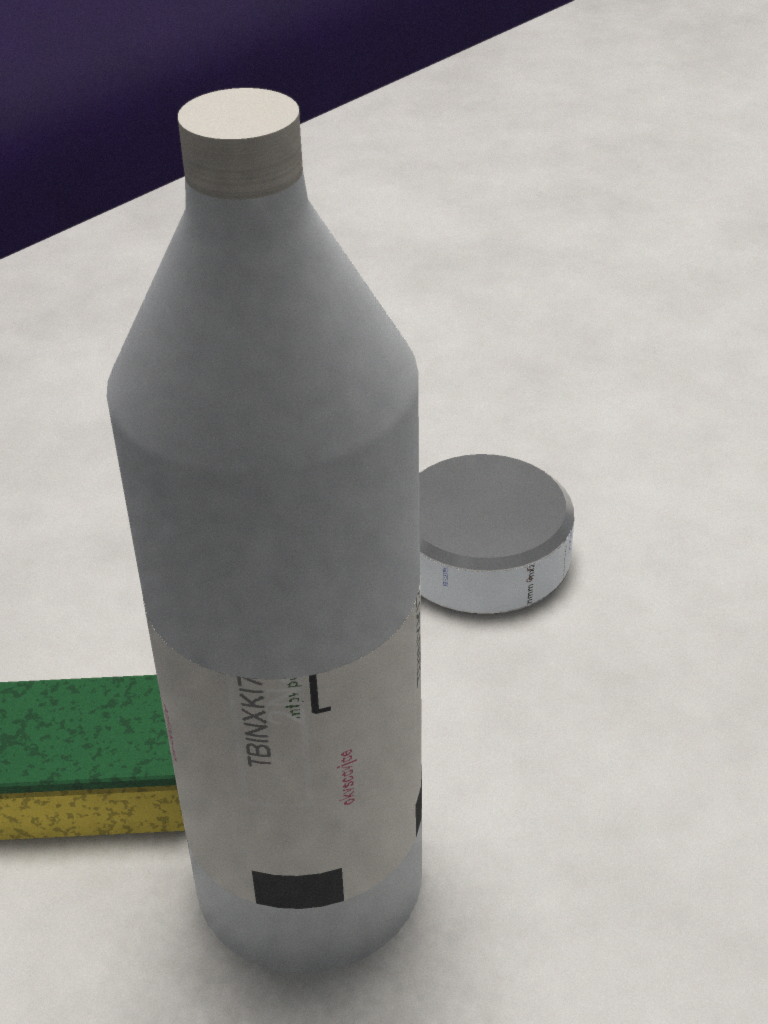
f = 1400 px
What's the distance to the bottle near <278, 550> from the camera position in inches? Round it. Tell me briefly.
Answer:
The depth is 15 inches.
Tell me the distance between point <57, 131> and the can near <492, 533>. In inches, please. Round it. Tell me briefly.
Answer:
Looks like 22 inches.
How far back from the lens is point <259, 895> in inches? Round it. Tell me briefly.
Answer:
It's about 19 inches away.
